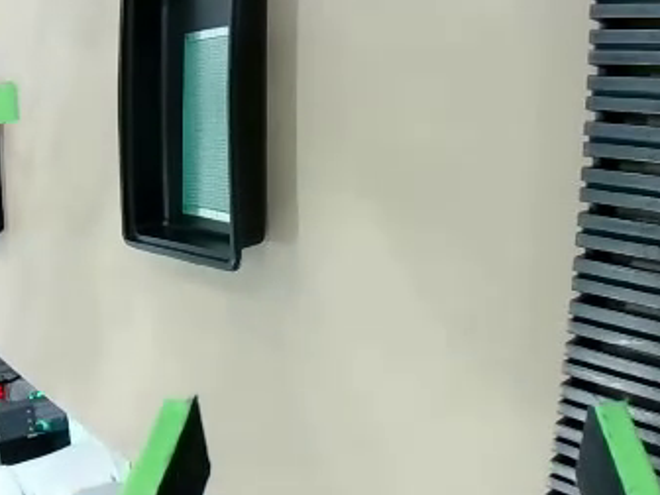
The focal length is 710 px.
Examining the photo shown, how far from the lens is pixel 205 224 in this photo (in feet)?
1.46

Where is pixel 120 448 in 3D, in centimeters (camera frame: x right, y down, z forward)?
(-19.2, 18.4, 60.7)

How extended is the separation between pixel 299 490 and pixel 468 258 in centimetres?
19.9

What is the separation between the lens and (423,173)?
0.31m

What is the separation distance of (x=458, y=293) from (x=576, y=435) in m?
0.09

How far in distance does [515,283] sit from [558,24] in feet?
0.35

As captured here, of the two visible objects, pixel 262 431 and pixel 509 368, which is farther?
pixel 262 431

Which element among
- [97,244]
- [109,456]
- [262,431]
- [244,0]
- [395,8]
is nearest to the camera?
[395,8]

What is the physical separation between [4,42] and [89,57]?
0.877 ft

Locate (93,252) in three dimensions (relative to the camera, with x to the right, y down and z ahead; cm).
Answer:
(-20.8, 0.5, 59.3)

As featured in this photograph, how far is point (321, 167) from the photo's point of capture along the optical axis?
1.188 feet

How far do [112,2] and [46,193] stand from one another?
0.749 ft

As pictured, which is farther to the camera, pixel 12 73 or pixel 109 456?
pixel 109 456

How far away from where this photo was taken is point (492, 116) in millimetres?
280

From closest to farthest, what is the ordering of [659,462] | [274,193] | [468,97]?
[659,462]
[468,97]
[274,193]

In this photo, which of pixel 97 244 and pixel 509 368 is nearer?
pixel 509 368

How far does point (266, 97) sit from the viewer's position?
389 mm

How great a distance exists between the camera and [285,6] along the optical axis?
1.212 feet

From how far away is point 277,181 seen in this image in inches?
15.37

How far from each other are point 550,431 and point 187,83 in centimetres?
31.2

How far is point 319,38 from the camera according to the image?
1.156 ft

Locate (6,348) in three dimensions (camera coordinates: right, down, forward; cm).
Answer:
(-42.4, 13.4, 84.9)

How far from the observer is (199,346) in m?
0.47
